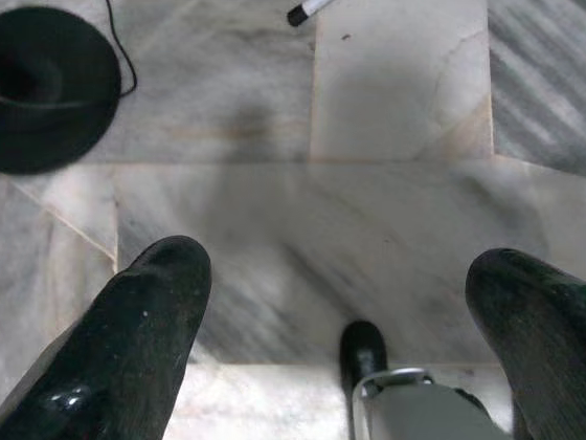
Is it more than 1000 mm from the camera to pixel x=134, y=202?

no

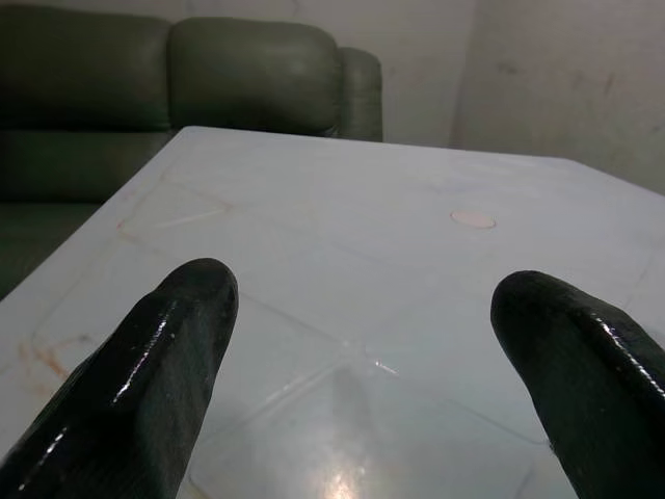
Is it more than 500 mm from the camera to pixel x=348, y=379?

no

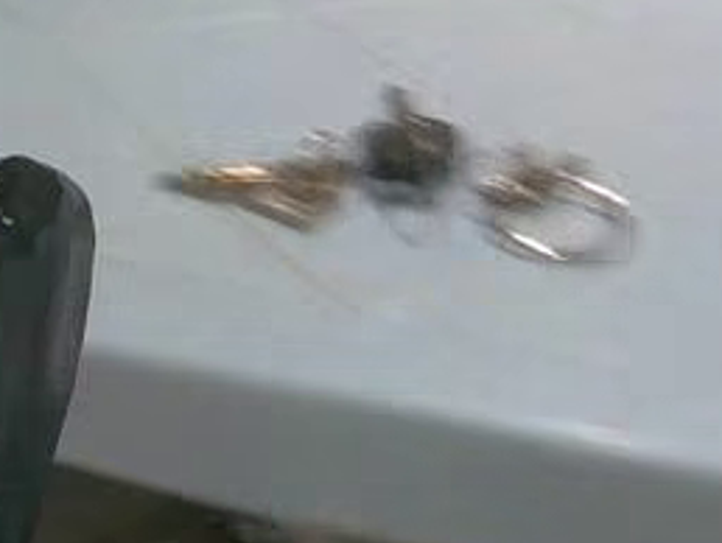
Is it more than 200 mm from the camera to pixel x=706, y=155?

yes

